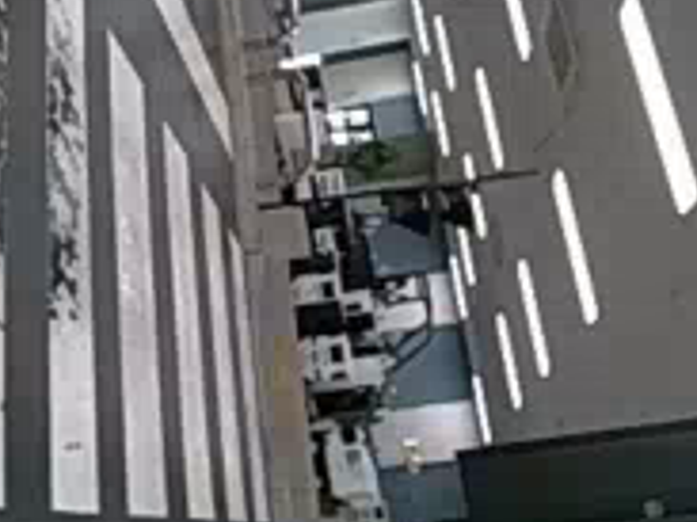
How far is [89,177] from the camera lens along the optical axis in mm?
3224

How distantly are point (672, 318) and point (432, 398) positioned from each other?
15.445 feet

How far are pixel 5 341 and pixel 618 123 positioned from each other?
14.033 ft

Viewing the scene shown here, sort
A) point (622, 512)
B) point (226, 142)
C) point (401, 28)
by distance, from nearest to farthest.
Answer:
point (622, 512)
point (226, 142)
point (401, 28)

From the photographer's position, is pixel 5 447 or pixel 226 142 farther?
pixel 226 142

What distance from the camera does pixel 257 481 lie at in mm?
6051

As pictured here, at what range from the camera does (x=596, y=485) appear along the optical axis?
1572 millimetres

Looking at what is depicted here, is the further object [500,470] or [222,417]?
[222,417]

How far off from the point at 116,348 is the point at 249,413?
3085mm

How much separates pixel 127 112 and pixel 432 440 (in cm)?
659.4

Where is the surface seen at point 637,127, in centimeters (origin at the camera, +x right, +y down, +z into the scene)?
(165.0, -78.4, 513.9)

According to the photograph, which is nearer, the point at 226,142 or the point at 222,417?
the point at 222,417

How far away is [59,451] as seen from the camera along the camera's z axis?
2.558m

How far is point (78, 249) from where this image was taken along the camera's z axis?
2973 millimetres

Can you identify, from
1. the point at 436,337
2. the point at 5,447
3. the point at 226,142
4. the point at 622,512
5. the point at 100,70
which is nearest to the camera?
the point at 622,512

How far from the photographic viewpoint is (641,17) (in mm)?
4723

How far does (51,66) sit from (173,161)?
188.3 cm

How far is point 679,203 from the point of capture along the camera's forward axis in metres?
4.538

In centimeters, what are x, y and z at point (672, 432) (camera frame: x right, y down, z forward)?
(58.1, 31.4, 164.2)

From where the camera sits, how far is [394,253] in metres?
9.070

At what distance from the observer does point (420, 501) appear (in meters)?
9.756

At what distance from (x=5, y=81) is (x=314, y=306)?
21.067ft

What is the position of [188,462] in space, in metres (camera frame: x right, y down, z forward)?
(-0.829, 1.036, 4.190)
